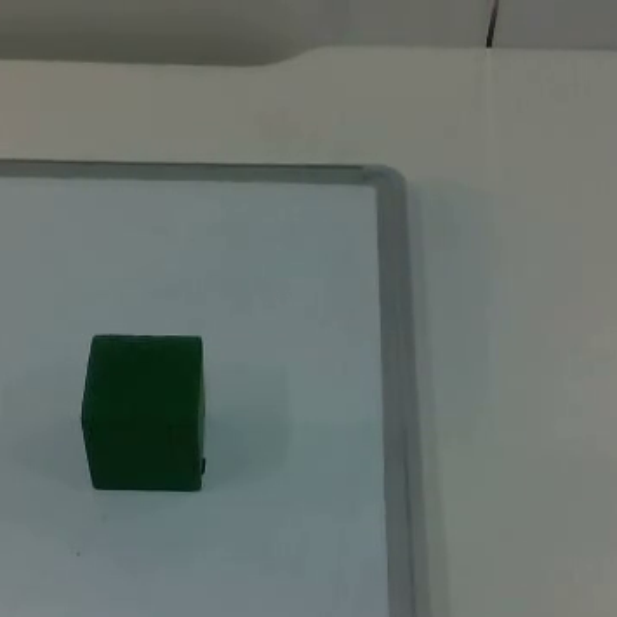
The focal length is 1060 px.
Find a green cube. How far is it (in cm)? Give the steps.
Location: (145, 381)
Endpoints: (143, 336), (143, 489)
Size in the image = 489 − 336 = 153 px
Real size ≈ 6.7 cm
Distance = focal length × real size / size in the image = 1060 × 6.7 / 153 = 46.4 cm
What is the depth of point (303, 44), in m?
0.73
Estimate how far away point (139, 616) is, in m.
0.43
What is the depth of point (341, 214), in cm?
58.8
